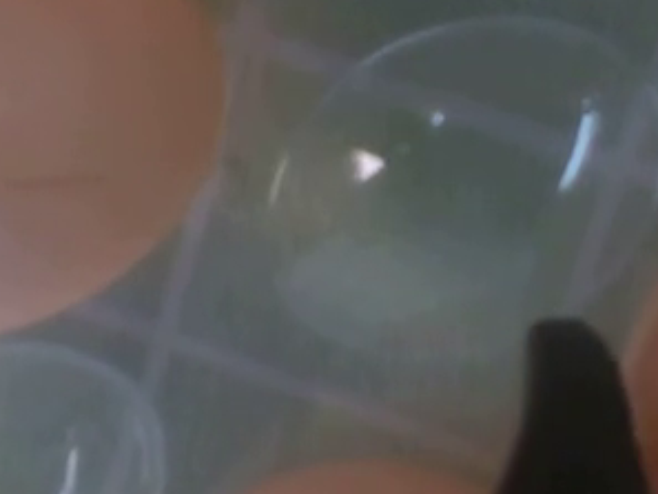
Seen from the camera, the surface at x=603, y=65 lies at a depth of 15 centimetres.
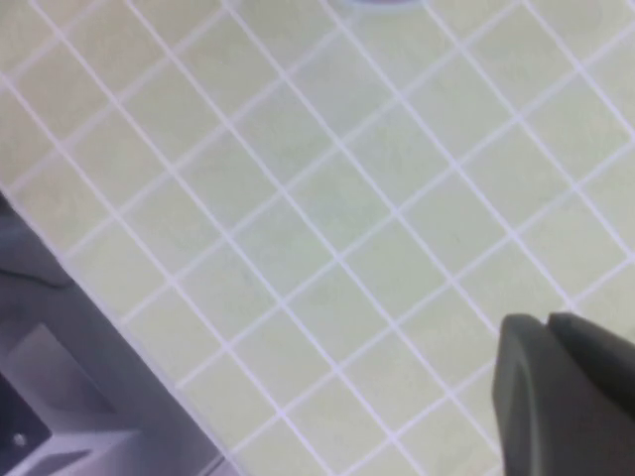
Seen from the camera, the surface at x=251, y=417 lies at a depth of 34 centimetres.
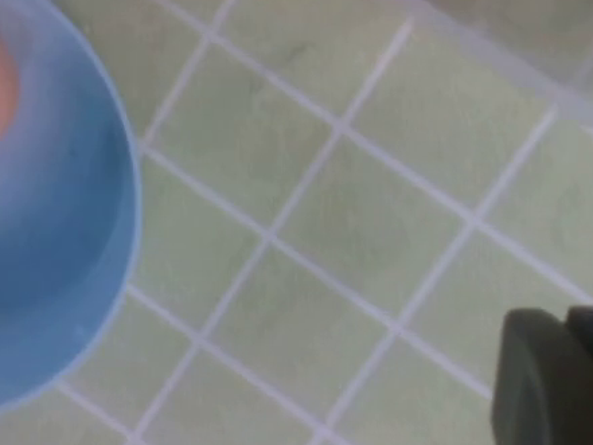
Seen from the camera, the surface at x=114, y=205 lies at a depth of 25 centimetres.
